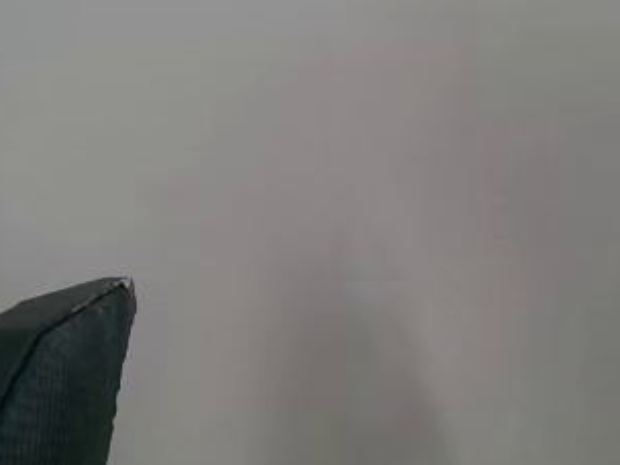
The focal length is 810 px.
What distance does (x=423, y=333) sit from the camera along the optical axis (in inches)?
6.15

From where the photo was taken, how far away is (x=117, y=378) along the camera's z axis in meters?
0.10

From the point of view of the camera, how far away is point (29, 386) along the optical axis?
0.07m

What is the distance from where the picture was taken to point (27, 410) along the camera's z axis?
0.226 ft

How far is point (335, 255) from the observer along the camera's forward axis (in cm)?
16.6

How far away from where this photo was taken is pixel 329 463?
0.456ft

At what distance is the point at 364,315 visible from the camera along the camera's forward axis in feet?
0.52

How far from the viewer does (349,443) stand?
142 mm

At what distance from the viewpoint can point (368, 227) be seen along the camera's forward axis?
17.2 cm
